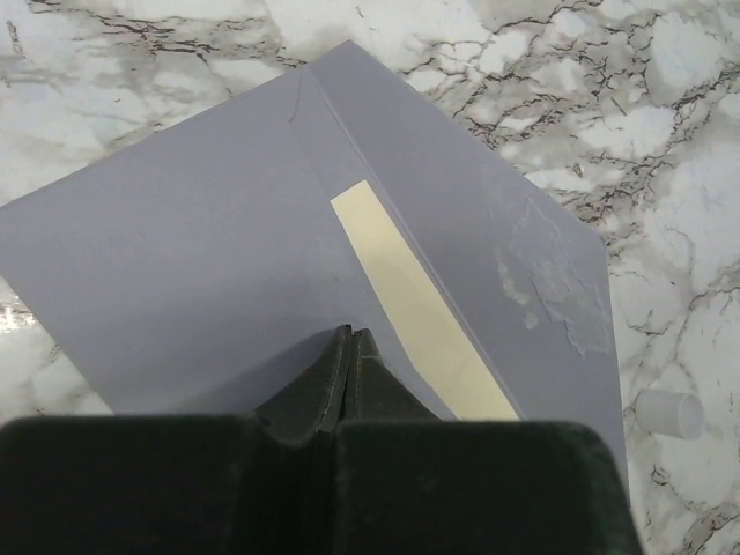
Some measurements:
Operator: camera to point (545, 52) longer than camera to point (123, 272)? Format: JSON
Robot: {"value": true}
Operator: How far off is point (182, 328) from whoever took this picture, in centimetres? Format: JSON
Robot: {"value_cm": 13.3}
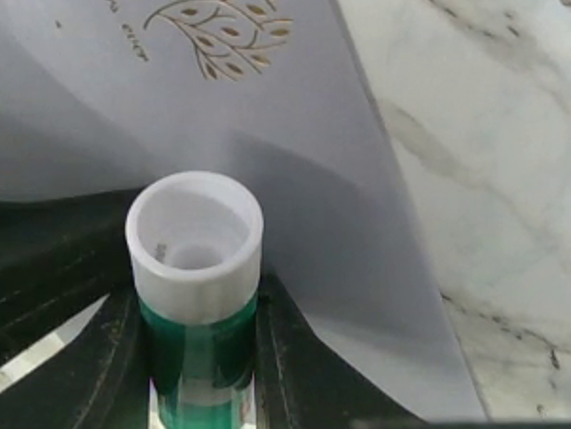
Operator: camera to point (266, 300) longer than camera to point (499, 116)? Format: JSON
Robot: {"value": true}
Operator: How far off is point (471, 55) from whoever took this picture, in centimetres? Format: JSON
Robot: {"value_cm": 10.2}
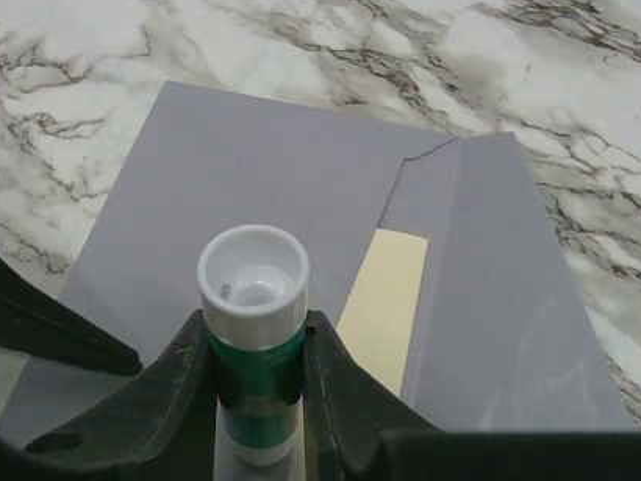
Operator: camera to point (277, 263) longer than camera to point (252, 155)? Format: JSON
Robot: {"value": false}
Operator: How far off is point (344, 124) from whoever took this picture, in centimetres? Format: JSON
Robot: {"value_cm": 21.9}
